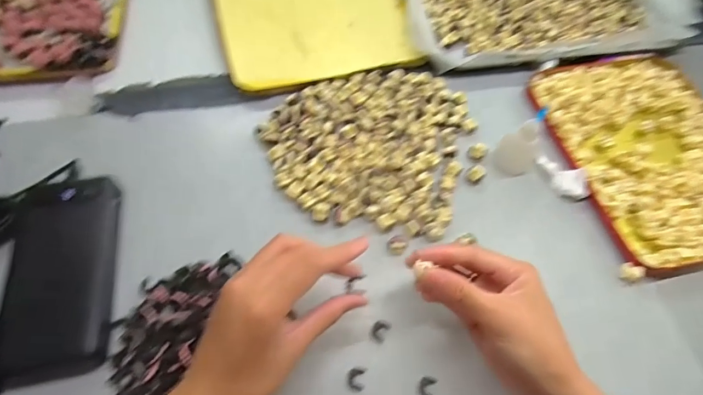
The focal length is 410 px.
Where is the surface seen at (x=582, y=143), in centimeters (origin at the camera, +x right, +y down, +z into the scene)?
(25.2, -6.0, 43.8)

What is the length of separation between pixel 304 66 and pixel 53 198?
0.275 m

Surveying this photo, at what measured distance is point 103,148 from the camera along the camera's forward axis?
1.322ft

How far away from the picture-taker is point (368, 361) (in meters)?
0.329

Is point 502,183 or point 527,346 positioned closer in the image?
point 527,346

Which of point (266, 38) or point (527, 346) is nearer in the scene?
point (527, 346)

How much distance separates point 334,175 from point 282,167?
2.01 inches

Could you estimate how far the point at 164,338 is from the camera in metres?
0.317

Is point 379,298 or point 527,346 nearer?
point 527,346

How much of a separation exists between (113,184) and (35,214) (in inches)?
2.38

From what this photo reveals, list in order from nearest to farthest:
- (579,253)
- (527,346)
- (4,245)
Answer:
1. (527,346)
2. (4,245)
3. (579,253)

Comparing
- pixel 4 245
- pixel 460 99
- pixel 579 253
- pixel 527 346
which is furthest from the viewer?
pixel 460 99

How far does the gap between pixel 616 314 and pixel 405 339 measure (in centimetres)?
19.0

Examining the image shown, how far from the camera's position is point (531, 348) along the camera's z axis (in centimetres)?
26.9

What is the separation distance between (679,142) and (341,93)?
0.385m

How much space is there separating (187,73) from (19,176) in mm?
191

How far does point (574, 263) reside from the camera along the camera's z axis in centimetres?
38.7

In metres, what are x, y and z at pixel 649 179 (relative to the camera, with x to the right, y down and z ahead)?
(0.305, -0.019, 0.414)

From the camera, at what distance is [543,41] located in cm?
50.1

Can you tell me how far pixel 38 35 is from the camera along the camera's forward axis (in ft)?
1.494

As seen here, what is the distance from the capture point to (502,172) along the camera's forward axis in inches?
16.83

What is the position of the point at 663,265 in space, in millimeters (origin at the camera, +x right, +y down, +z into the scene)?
(284, 61, 371)

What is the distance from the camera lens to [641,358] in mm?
345
